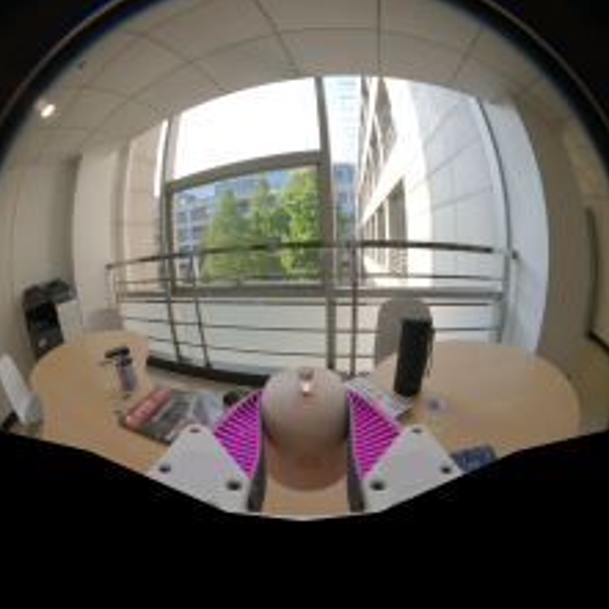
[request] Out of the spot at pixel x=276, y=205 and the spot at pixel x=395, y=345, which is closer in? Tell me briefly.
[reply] The spot at pixel x=395, y=345 is closest.
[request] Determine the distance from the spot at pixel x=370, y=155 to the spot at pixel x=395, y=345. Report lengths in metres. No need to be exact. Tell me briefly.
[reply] Approximately 1.6 metres.
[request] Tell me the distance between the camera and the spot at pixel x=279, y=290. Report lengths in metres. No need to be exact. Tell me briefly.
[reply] I'd estimate 1.9 metres.
